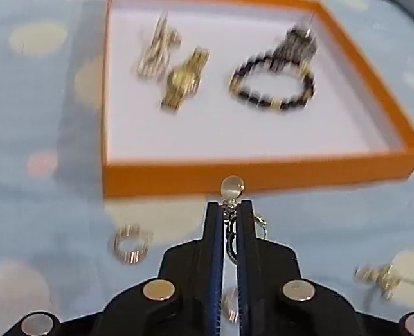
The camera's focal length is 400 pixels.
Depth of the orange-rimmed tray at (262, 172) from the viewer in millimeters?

About 213 mm.

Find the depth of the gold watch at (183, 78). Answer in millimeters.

About 277 mm.

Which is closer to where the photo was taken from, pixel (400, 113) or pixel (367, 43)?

Pixel (400, 113).

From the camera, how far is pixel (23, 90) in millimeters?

About 251 mm.

